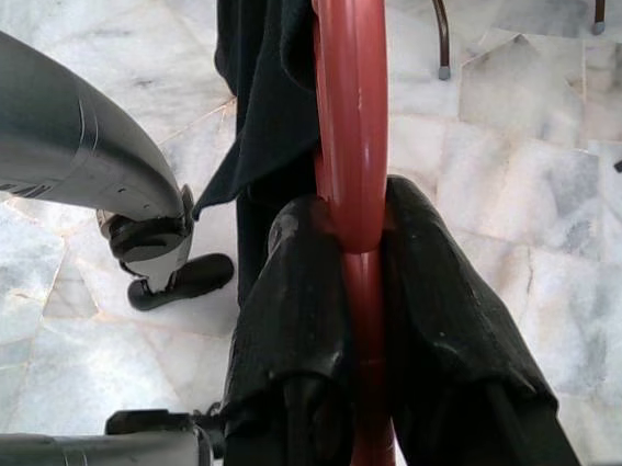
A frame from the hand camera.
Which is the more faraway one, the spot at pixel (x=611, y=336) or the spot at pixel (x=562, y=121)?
spot at pixel (x=562, y=121)
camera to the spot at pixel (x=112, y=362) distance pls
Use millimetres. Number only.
758
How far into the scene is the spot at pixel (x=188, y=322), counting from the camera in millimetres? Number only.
793
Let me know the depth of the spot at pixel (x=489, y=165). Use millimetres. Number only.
942
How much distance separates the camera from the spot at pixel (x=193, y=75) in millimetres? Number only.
1005
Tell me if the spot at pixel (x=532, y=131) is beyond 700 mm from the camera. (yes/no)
yes
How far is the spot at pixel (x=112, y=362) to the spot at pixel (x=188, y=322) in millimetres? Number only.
140
